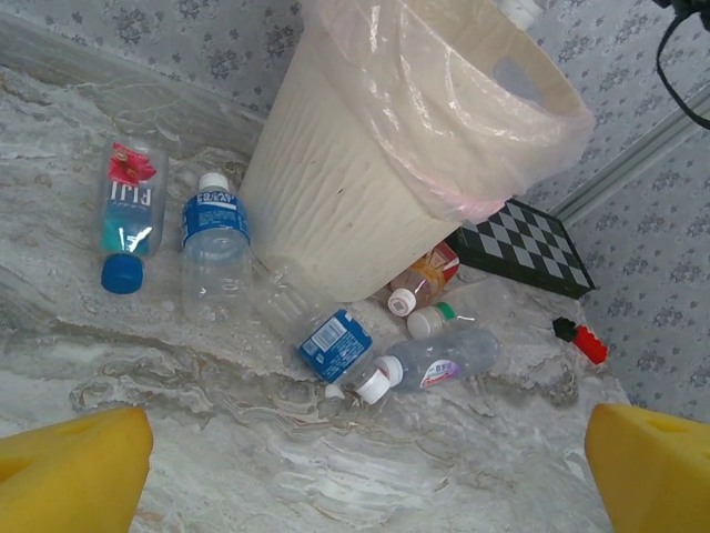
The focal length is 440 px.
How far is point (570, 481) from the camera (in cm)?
54.8
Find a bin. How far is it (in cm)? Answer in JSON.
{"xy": [395, 139], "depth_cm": 32.4}
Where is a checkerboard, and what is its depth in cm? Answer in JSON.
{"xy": [524, 244], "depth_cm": 76.9}
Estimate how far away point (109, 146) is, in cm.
40.2
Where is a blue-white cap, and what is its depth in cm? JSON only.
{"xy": [122, 274], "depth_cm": 34.8}
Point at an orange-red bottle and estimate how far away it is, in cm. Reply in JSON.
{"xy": [419, 283], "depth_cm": 53.3}
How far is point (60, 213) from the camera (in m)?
0.393
